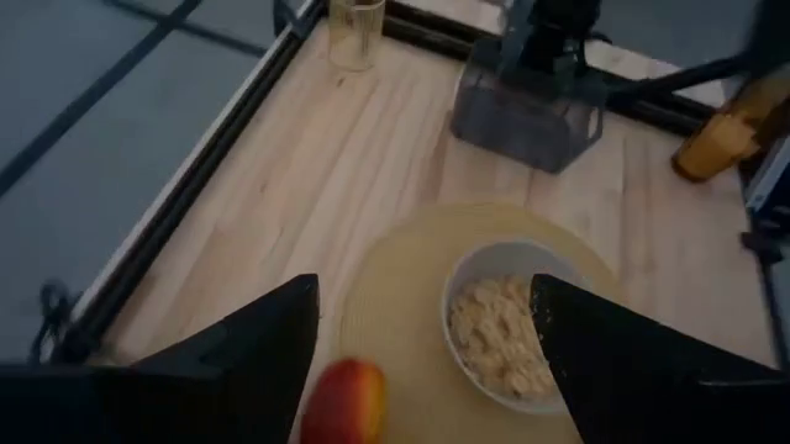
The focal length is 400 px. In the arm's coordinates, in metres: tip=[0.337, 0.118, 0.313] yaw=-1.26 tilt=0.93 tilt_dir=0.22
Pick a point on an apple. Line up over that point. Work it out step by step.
Apple: at (343, 401)
Where the gripper would land: (373, 420)
Offset right in the image ≈ -0.025 m
Offset up in the image ≈ 0.014 m
Image right, in the arm's axes = (cos(yaw), sin(yaw)) = (cos(-1.26), sin(-1.26)) = (0.306, -0.952)
Image up, in the arm's axes = (-sin(yaw), cos(yaw)) = (0.952, 0.306)
Move = offset right * image right + offset up * image up = -0.025 * (0.306, -0.952) + 0.014 * (0.952, 0.306) = (0.006, 0.028) m
New position = tip + move = (0.337, 0.118) + (0.006, 0.028) = (0.343, 0.146) m
Length of the move = sqrt(0.006^2 + 0.028^2) = 0.029 m
Lined up already (within 0.02 m)? 0.029 >= 0.02, so no
